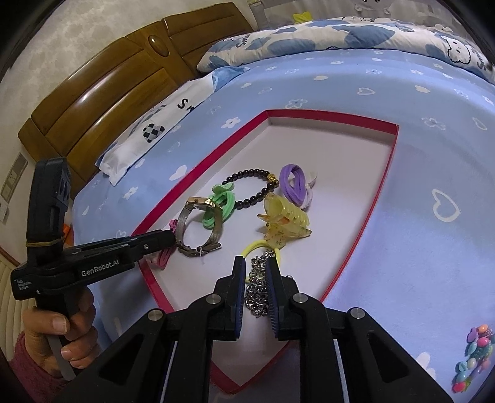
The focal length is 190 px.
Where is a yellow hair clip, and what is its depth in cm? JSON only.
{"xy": [286, 220], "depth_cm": 13.7}
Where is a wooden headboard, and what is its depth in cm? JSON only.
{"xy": [141, 67], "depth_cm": 66.5}
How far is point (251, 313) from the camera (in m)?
0.128
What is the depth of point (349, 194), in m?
0.160
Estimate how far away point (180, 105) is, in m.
0.564
